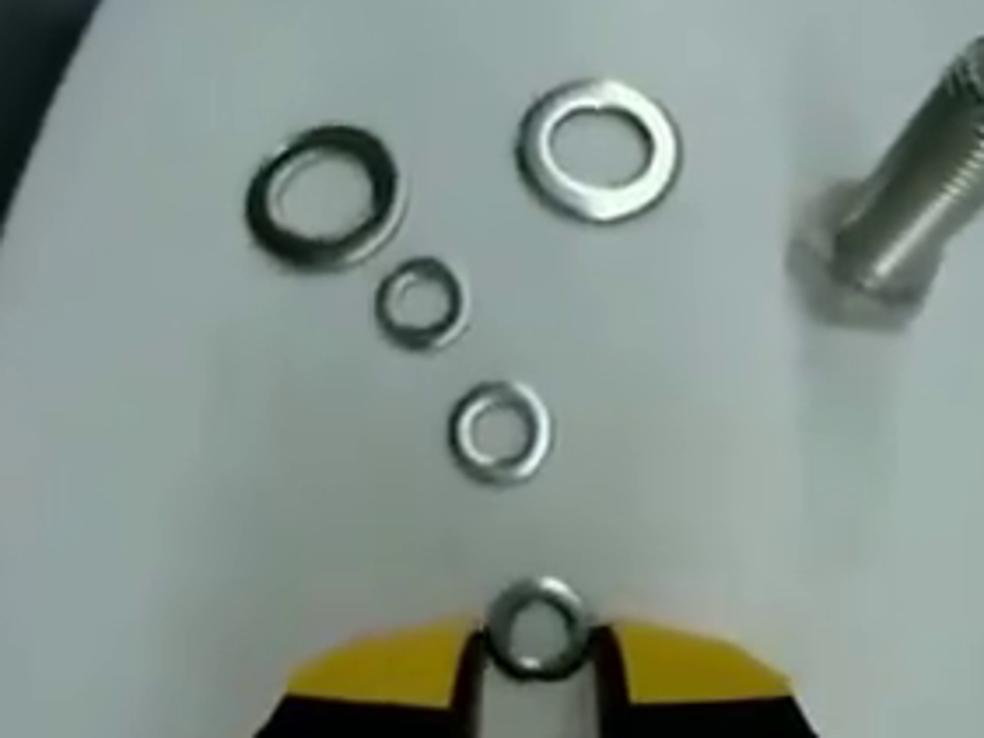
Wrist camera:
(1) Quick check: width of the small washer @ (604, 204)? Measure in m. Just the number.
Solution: 0.035
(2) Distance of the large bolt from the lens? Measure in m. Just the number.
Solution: 0.127
